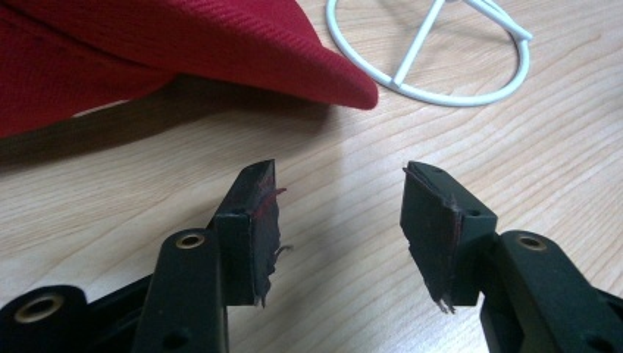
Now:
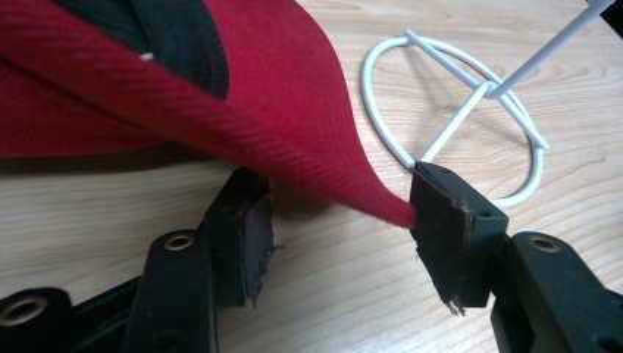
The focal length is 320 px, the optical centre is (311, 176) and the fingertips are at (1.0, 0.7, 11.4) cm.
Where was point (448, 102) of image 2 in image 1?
[420, 21]
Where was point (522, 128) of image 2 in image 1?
[502, 27]
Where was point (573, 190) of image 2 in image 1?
[569, 72]
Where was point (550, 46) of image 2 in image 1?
out of view
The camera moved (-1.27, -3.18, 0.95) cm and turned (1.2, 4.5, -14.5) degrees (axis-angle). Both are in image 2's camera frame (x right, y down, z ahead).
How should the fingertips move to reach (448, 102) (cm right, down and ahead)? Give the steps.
Match in image 1: (420, 21)
Lens distortion: small
Without the rotation = (420, 21) rotated by (-1.2, -4.5, 14.5) degrees = (425, 61)
Shift in y = 61 - 102 = -41 px
Pixels from centre = 61 - 176 = -115 px
Depth = (focal length × move down - pixels from centre × move ahead) / shift = (320 × (-3.18) - (-115) × 0.95) / (-41) = (-1017.6 - (-109.25)) / (-41) = -908.35 / (-41) = 22.2 cm
Right of the camera = (x - centre x) × depth / focal length = (448 - 311) × 22.2 / 320 = 9.5 cm
Down from the camera = (y - centre y) × depth / focal length = (102 - 176) × 22.2 / 320 = -5.1 cm
From the fingertips = (right, down, depth) - fingertips = (9.5, -5.1, 22.2) - (1.0, 0.7, 11.4) = (8.5, -5.8, 10.8) cm
Is that point where the fingertips would close? no
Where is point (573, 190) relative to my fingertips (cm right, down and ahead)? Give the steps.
Match in image 1: (569, 72)
Lens distortion: small
Without the rotation = (569, 72) rotated by (-1.2, -4.5, 14.5) degrees = (545, 146)
Shift in y = 146 - 190 = -44 px
Pixels from centre = 146 - 176 = -30 px
Depth = (focal length × move down - pixels from centre × move ahead) / shift = (320 × (-3.18) - (-30) × 0.95) / (-44) = (-1017.6 - (-28.5)) / (-44) = -989.1 / (-44) = 22.5 cm
Right of the camera ≈ 18.6 cm
Down from the camera ≈ 1.0 cm
From the fingertips = (right, down, depth) - fingertips = (18.6, 1.0, 22.5) - (1.0, 0.7, 11.4) = (17.6, 0.3, 11.1) cm
Is that point where the fingertips would close? no
